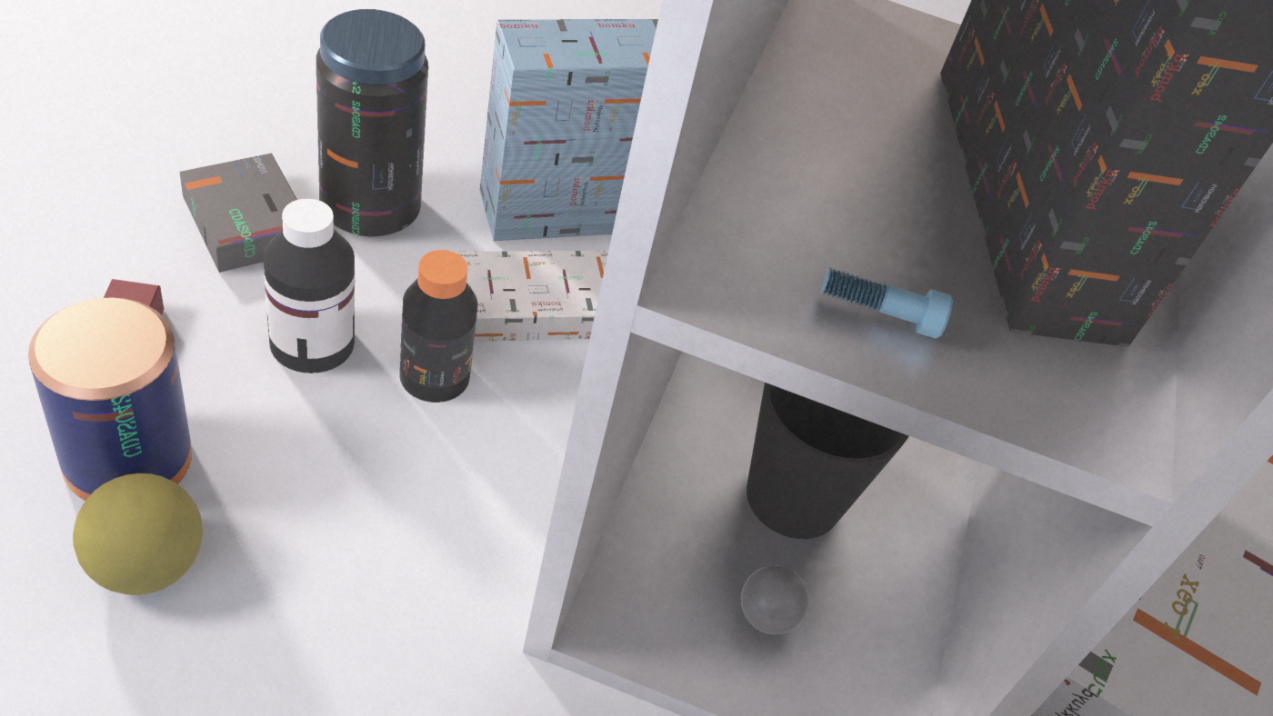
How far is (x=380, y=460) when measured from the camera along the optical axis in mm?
780

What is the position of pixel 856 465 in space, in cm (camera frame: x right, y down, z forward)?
(12.5, 6.1, 69.8)

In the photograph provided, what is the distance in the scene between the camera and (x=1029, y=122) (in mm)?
519

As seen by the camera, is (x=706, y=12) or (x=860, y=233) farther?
(x=860, y=233)

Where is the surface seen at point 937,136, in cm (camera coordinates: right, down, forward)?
(14.7, -10.8, 59.9)

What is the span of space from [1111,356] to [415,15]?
775mm

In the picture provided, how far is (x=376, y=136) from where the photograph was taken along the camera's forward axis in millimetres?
835

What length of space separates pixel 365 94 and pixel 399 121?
0.108ft

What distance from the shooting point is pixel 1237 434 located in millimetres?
434

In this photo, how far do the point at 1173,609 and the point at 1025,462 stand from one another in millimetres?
331

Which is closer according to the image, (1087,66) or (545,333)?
(1087,66)

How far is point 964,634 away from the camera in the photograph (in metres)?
0.707

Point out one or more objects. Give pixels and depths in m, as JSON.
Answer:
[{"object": "ball", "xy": [775, 600], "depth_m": 0.700}, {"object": "cup", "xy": [807, 475], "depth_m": 0.714}]

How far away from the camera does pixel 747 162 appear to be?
1.837 feet

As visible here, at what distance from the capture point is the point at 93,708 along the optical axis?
646 millimetres

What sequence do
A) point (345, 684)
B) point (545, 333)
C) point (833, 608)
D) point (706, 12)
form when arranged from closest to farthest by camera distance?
point (706, 12) → point (345, 684) → point (833, 608) → point (545, 333)

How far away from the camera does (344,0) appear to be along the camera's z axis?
1101 mm

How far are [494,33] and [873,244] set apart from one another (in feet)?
2.174
